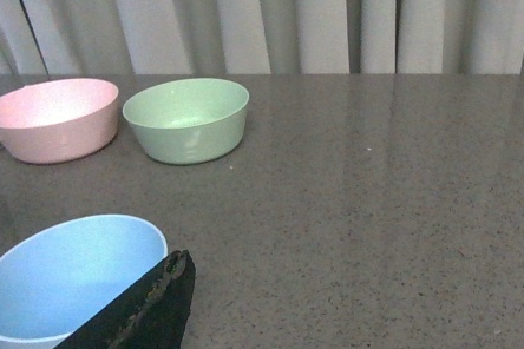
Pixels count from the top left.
approach-axis distance from the jaw tips to the blue cup: 10 centimeters
approach-axis distance from the jaw tips to the green bowl at pixel [170, 133]: 28 centimeters
approach-axis distance from the jaw tips to the pale pink round bowl at pixel [39, 127]: 29 centimeters
